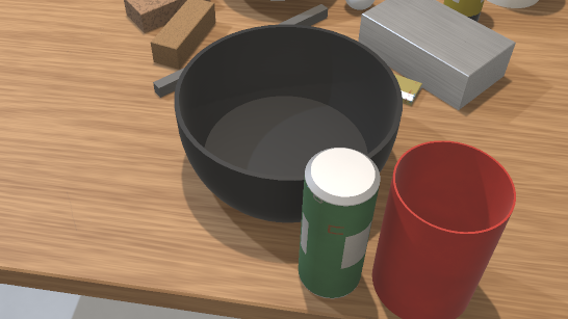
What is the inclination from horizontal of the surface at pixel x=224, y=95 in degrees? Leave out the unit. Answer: 69
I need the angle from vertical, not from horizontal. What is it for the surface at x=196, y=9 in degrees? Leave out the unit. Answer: 90
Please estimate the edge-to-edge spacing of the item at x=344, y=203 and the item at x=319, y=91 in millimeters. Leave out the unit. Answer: 9
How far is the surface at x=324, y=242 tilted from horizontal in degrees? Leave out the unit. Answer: 90
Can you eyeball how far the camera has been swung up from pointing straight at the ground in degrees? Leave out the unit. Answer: 41
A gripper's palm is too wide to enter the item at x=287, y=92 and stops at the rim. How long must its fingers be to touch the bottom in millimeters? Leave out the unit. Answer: 80
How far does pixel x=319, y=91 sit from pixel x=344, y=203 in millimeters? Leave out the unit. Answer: 264
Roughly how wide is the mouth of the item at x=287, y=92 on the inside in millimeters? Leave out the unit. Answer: 197
